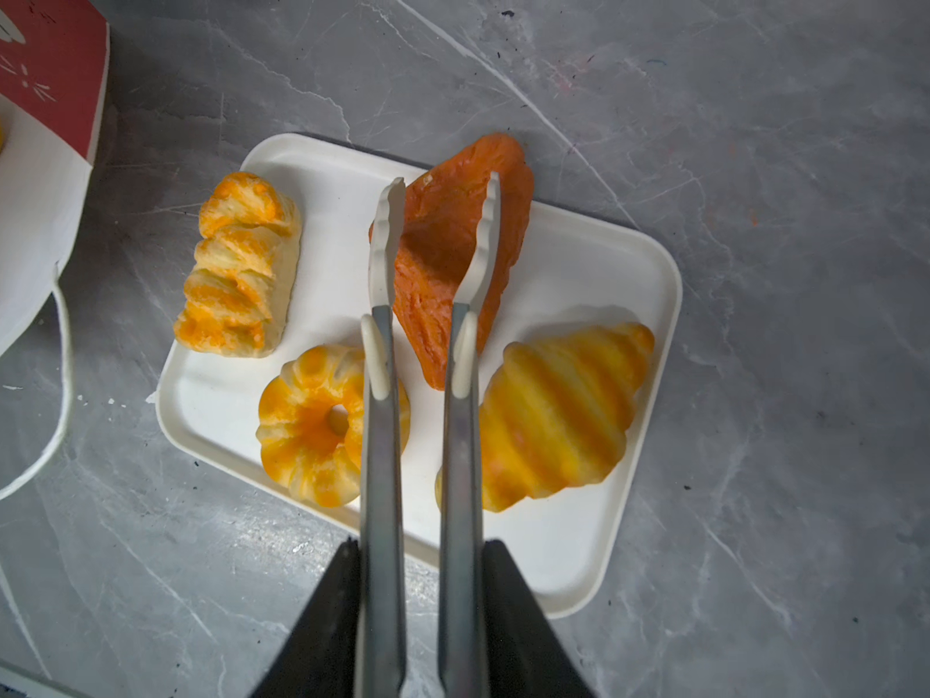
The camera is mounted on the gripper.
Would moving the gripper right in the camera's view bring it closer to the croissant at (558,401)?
yes
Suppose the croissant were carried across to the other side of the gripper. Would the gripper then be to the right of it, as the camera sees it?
yes
